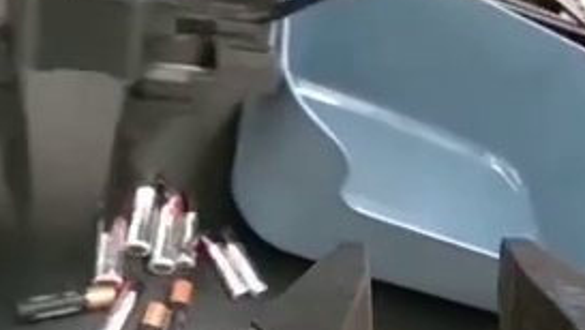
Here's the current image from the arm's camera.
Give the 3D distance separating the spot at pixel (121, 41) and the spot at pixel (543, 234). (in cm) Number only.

38.7

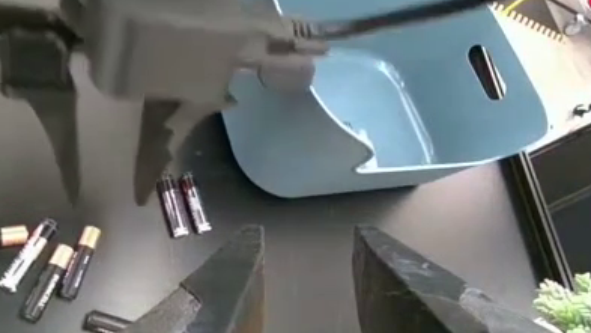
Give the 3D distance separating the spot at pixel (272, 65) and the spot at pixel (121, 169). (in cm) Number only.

15.7

